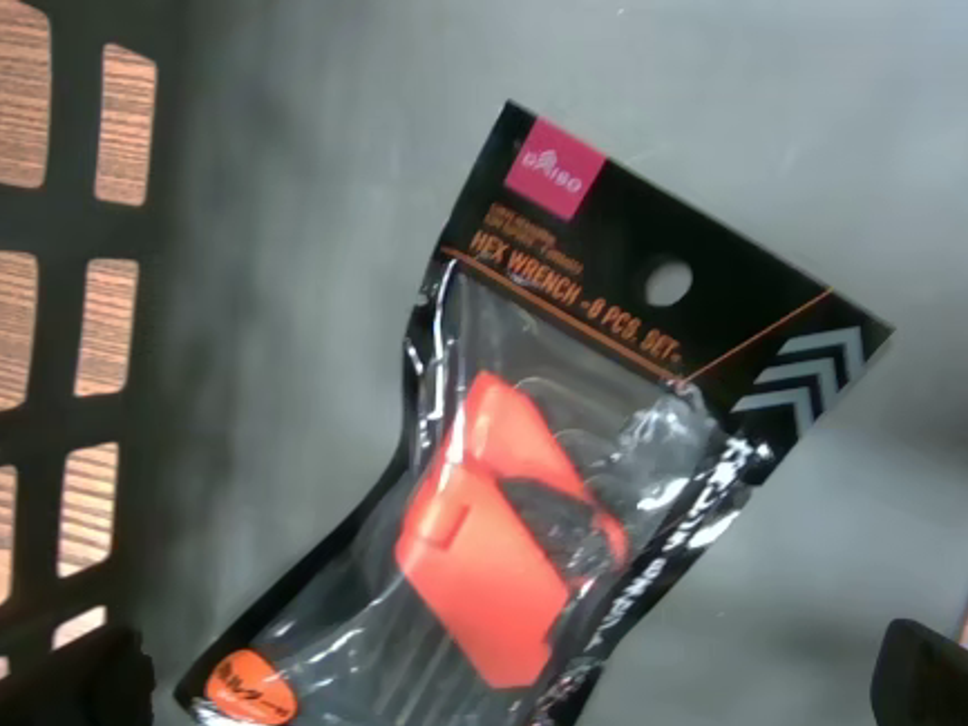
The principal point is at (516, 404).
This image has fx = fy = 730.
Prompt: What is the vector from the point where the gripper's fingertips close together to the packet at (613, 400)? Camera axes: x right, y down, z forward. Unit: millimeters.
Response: (20, -34, 46)

